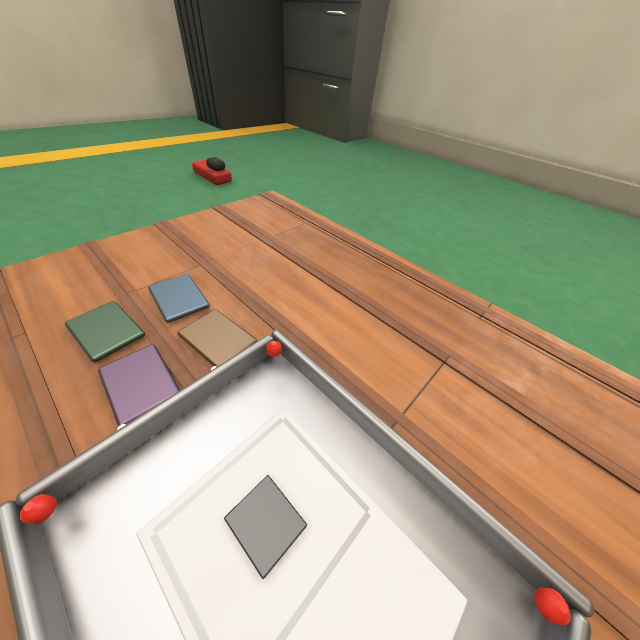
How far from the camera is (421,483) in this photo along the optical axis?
0.262 m

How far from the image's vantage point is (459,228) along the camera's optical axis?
1.078 meters

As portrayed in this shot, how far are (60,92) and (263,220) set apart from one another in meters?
1.932

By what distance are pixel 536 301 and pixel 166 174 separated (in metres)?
1.531

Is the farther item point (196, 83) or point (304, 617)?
point (196, 83)

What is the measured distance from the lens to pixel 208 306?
17.40 inches

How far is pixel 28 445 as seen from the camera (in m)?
0.284

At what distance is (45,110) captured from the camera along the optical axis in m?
1.547

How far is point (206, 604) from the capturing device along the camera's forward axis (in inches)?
7.77

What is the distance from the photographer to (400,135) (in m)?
1.856

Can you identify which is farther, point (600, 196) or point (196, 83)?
point (196, 83)

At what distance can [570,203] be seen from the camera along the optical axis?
53.93 inches

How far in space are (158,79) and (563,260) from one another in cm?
255.9

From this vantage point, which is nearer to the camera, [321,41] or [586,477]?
[586,477]

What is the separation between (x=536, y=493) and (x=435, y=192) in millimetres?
1365

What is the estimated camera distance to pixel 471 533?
0.242 metres

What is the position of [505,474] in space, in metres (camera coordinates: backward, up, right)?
(-0.303, -0.174, 0.208)

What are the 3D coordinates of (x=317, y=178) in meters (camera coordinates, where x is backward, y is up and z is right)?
(-1.341, 0.704, -0.012)

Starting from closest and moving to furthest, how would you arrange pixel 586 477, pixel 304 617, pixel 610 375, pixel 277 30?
pixel 304 617 < pixel 586 477 < pixel 610 375 < pixel 277 30

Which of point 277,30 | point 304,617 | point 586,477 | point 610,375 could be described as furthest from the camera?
point 277,30

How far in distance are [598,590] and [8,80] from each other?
2663 millimetres

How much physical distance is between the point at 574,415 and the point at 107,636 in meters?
0.526

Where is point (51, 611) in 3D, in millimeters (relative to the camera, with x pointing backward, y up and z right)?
(-180, -194, -179)
